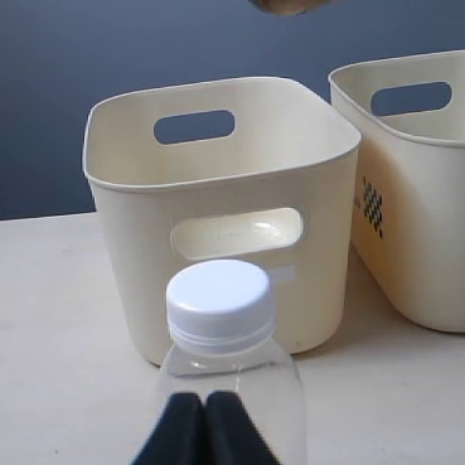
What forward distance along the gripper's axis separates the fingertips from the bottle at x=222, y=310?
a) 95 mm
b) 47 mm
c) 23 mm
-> a)
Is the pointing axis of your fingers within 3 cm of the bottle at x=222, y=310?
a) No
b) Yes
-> b)
